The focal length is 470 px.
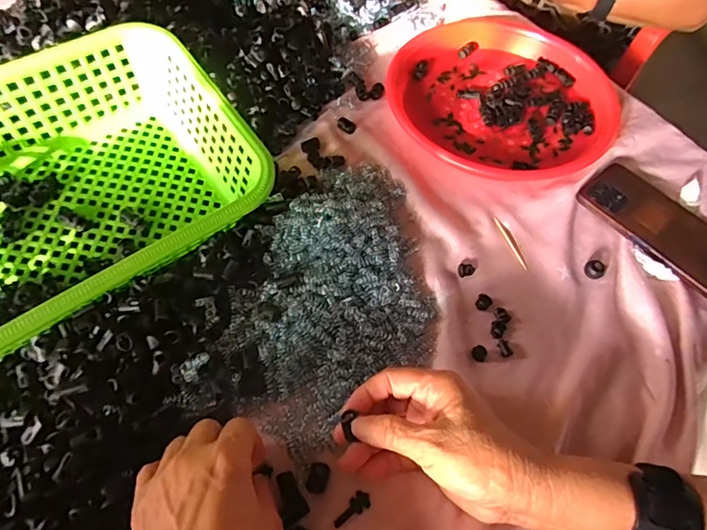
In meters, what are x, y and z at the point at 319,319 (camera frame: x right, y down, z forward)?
(-0.028, 0.044, 0.388)

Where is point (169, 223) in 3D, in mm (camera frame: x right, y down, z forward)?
(-169, -39, 435)

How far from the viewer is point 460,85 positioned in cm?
56.6

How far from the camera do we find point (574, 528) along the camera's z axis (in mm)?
290

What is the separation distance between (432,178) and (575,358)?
22.1 centimetres

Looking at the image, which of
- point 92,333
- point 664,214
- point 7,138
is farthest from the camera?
point 664,214

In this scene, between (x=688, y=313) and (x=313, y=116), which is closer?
(x=688, y=313)

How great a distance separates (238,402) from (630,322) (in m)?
0.341

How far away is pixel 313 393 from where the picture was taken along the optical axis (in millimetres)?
377

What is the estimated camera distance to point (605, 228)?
1.531 ft

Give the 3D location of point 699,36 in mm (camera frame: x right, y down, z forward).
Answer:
(978, -647, 1321)

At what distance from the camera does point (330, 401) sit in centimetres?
37.2

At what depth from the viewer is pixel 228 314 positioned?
1.291 ft

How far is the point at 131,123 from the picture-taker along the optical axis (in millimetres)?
469

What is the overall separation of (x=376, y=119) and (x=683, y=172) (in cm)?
34.0

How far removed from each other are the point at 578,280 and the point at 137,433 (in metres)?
0.390

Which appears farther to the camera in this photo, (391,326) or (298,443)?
(391,326)

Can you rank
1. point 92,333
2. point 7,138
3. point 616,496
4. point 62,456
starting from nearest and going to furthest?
point 616,496
point 62,456
point 92,333
point 7,138

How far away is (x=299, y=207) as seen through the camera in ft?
1.434

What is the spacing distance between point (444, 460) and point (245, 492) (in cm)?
12.0

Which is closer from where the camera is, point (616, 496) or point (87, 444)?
point (616, 496)

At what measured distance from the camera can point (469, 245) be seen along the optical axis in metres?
0.451

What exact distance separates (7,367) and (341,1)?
549 mm
